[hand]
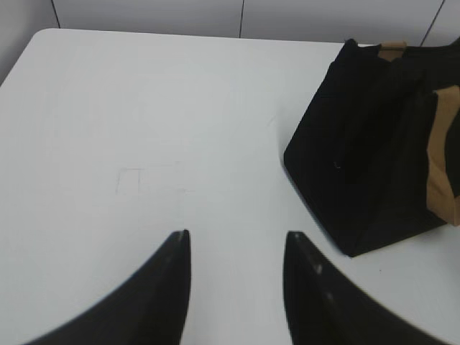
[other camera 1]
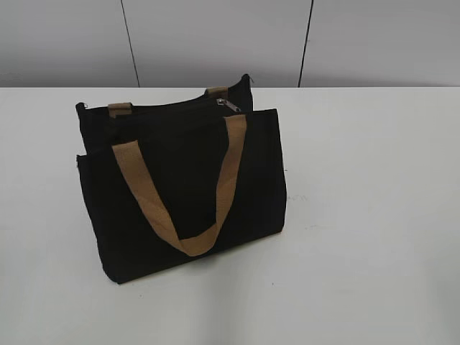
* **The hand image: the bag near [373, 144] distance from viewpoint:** 299 millimetres
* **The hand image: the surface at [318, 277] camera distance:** 87 millimetres
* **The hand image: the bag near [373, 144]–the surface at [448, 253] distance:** 173 millimetres
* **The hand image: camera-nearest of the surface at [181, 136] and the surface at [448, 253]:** the surface at [448, 253]
